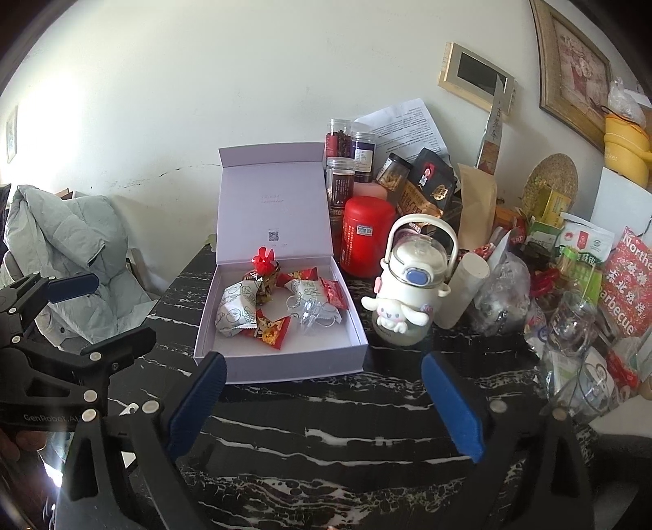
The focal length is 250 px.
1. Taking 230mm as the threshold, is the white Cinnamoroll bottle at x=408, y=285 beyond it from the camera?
Yes
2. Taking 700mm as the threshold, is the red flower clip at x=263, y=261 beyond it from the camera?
No
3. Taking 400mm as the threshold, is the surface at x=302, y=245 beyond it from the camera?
Yes
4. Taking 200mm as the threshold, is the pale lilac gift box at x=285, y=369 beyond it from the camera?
Yes
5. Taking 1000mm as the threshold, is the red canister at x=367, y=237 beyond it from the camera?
No
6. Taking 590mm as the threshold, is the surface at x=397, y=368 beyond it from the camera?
No
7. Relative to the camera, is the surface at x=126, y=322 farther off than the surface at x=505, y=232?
Yes
